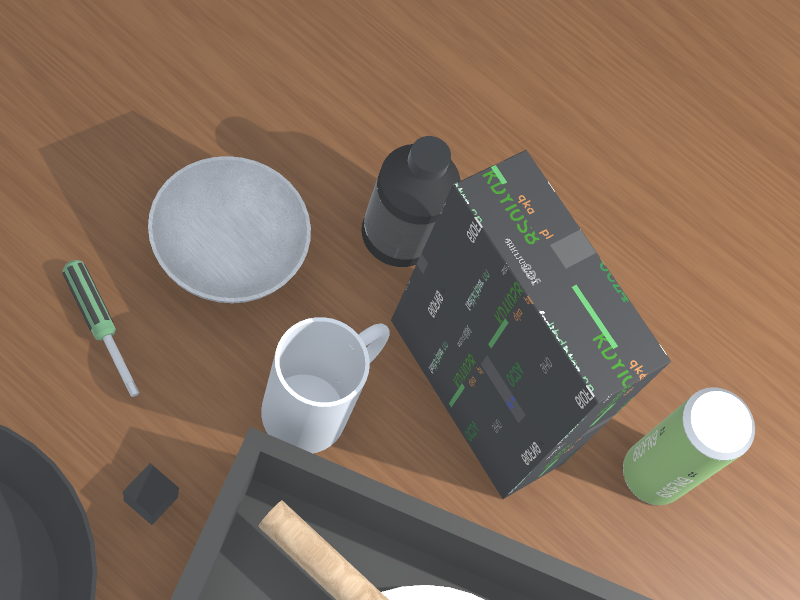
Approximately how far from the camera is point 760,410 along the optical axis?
1.067m

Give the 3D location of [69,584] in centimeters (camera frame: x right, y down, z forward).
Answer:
(-22.8, 19.6, 89.9)

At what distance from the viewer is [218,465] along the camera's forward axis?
96.8 centimetres

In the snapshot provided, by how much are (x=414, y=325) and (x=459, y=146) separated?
0.195 m

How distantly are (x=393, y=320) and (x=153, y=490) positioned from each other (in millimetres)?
234

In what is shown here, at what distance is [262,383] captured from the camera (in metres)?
0.999

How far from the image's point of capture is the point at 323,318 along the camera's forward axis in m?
0.907

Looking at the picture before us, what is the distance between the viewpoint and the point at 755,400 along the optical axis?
1.070 meters

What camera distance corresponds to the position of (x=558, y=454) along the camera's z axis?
3.049ft

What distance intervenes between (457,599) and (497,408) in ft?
0.465

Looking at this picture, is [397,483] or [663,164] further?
[663,164]

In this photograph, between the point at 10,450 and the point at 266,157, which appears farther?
the point at 266,157

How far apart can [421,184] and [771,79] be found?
423 mm

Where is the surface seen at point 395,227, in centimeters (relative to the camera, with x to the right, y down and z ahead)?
(-0.3, -5.6, 100.1)

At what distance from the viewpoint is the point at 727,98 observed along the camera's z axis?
46.67 inches

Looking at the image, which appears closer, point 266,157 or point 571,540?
point 571,540

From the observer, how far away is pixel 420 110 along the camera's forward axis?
112.2cm
